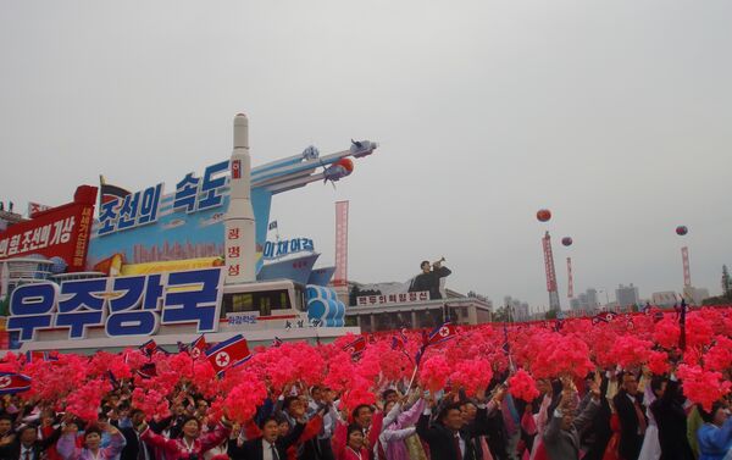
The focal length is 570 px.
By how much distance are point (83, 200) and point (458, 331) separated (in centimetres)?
3043

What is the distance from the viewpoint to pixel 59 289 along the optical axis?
2788cm

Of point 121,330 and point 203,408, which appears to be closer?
point 203,408

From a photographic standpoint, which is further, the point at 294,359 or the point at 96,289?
the point at 96,289

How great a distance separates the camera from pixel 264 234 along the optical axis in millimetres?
40906

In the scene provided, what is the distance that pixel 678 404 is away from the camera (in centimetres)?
587

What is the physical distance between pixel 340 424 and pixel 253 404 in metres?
1.13

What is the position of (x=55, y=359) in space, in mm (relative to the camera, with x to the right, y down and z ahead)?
(-7512, 3129, 13734)

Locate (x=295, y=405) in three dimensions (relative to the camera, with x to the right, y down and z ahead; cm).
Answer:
(-75, 187, 606)

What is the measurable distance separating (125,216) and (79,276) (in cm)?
566

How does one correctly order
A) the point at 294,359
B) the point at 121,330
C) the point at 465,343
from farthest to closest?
the point at 121,330, the point at 465,343, the point at 294,359

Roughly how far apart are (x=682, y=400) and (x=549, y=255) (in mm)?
46508

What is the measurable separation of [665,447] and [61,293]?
2900 cm

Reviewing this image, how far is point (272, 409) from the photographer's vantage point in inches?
305

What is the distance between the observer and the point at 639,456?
6.04 metres

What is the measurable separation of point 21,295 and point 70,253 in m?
11.7

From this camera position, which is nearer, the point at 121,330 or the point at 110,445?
the point at 110,445

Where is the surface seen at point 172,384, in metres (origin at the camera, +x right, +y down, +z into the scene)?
(-3.05, 2.45, 8.96)

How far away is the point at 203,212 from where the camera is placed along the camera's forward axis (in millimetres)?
40938

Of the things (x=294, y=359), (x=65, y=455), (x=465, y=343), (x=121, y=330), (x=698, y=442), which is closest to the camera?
(x=698, y=442)

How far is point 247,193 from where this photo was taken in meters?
30.8

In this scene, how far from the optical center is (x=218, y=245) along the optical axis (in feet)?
133

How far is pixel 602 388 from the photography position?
7543 millimetres
